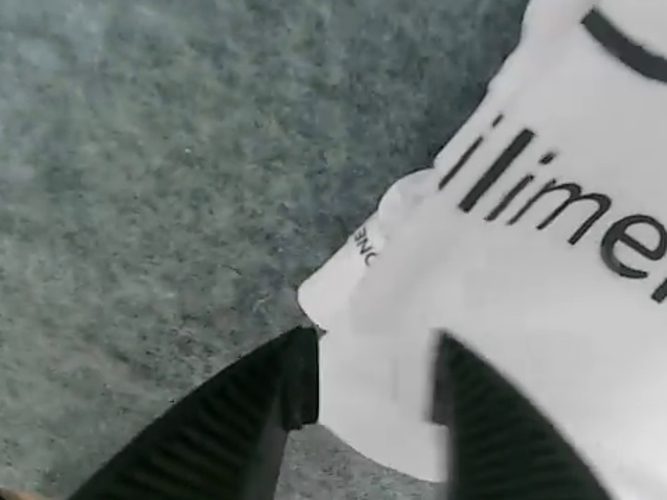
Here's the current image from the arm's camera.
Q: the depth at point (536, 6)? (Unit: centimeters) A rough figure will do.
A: 12 centimeters
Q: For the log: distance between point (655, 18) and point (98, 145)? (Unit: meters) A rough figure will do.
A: 0.12 meters
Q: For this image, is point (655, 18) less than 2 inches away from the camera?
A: no
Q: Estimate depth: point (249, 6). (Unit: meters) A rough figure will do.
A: 0.13 meters
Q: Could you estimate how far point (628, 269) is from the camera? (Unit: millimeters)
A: 127 millimeters
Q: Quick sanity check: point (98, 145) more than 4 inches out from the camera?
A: yes
